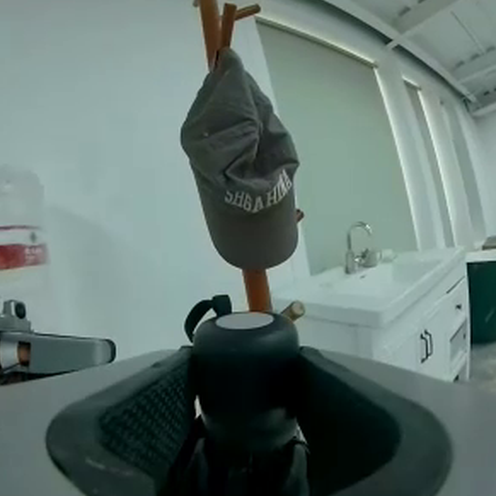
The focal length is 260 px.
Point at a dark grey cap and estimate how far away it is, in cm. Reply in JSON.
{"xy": [239, 150], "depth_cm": 24.5}
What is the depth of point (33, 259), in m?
0.540
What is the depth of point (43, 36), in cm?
76.1
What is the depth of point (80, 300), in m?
0.735
